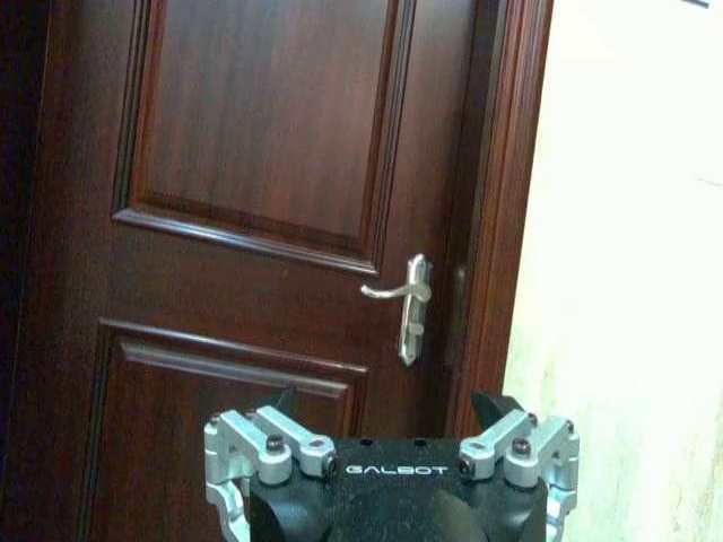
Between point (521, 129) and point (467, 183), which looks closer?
point (521, 129)

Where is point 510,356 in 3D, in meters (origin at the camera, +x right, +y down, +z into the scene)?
(0.229, 0.096, 0.584)

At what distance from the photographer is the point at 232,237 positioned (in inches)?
24.53

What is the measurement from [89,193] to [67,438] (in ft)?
1.00

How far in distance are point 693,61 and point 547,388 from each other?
463 millimetres

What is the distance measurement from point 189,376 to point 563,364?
24.48 inches

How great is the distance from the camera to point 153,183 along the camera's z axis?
0.60 metres

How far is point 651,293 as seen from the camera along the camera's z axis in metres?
0.60

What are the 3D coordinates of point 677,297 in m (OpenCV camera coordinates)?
(0.517, 0.027, 0.606)

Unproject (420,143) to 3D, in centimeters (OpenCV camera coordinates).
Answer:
(9.7, -17.4, 64.9)

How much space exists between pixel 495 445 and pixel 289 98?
1.898ft

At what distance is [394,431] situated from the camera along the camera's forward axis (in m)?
0.67

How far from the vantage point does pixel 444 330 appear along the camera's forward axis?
24.73 inches

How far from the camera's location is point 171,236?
0.61 metres

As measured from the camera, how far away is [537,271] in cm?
58.4

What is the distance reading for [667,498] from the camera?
0.61m

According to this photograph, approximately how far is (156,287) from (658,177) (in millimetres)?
836

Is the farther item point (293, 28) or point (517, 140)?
point (293, 28)

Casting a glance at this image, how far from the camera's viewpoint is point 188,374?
2.057ft

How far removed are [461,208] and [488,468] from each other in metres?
0.52
